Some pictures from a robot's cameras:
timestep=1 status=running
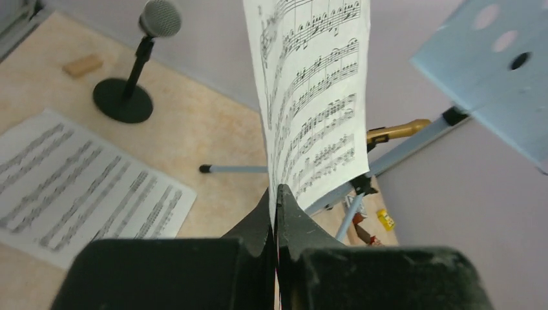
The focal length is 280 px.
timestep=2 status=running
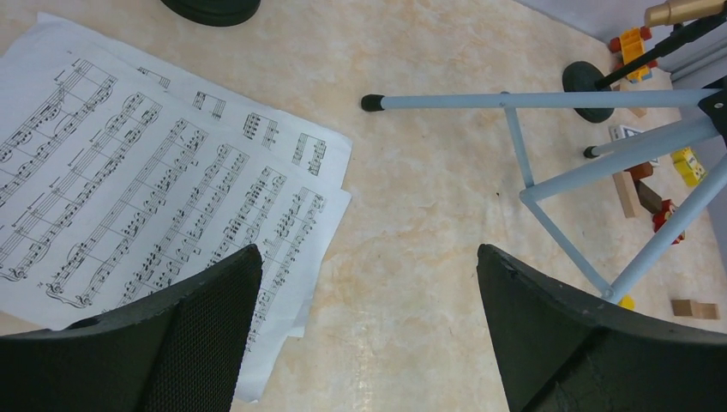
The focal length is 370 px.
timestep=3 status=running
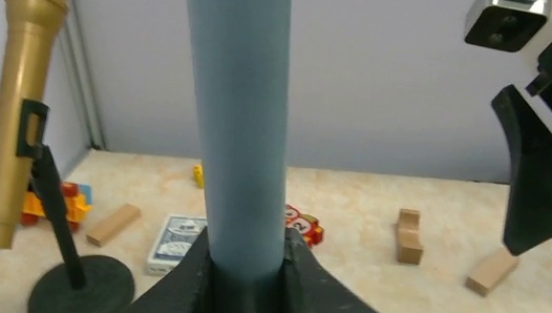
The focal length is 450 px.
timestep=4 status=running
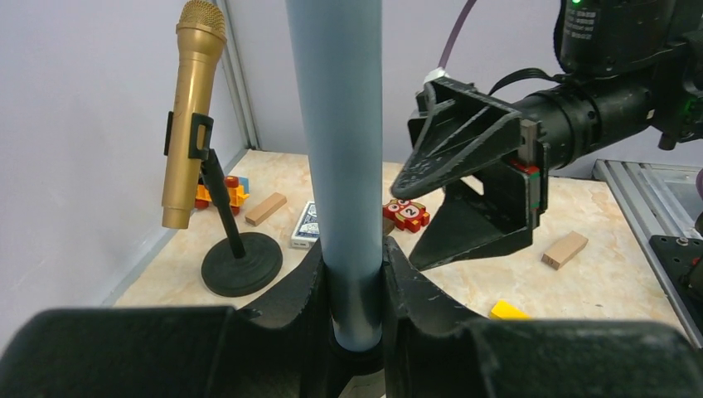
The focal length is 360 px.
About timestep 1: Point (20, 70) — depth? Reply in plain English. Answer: Maybe 19.0 inches.
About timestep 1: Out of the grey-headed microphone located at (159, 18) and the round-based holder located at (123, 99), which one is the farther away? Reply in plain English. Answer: The round-based holder is the more distant one.
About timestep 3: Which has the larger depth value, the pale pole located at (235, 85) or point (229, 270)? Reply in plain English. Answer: point (229, 270)
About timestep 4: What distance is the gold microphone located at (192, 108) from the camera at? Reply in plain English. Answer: Depth: 14.0 inches.
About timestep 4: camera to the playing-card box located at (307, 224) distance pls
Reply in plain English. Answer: Somewhere near 21.9 inches.
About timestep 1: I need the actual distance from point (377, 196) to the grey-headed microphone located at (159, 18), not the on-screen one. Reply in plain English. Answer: Approximately 36.4 inches.
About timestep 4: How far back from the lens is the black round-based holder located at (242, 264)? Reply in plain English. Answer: Depth: 19.5 inches.
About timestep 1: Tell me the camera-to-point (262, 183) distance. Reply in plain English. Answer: It's about 27.7 inches away.
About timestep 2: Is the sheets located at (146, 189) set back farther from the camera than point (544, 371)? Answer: Yes.
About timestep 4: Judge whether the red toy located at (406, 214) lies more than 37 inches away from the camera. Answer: No.
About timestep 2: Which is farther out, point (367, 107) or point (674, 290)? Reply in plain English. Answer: Point (674, 290) is further.
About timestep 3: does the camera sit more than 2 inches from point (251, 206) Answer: Yes.
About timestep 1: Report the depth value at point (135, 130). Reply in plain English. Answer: It's 22.0 inches away.
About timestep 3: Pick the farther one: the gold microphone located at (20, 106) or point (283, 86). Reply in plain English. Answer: It's the gold microphone located at (20, 106).
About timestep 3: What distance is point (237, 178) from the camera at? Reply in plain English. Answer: Roughly 3.5 inches from the viewpoint.
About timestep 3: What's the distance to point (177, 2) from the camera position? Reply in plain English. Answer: It's roughly 26.7 inches from the lens.
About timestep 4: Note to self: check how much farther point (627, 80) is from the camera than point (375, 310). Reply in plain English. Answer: 4.7 inches, approximately.
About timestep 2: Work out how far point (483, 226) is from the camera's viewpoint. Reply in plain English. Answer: Point (483, 226) sits about 18.1 inches away.
